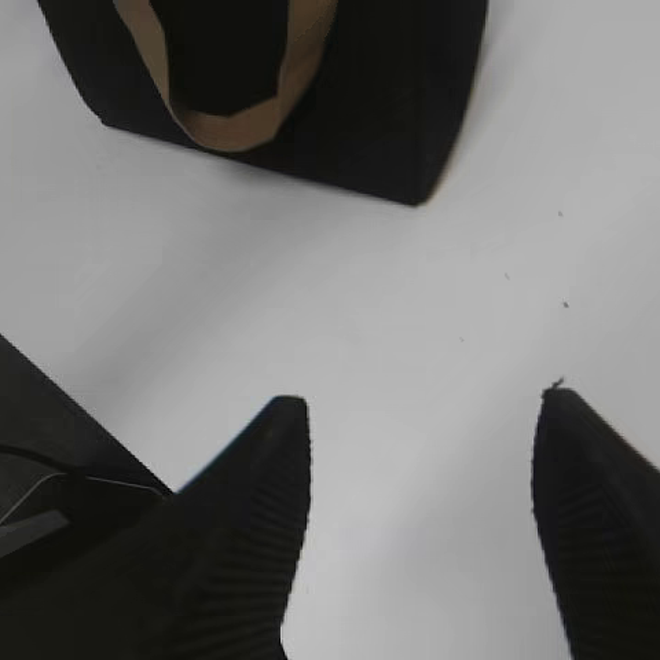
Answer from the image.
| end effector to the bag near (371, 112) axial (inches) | 11.6 |
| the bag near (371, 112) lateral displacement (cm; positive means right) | -2.3 |
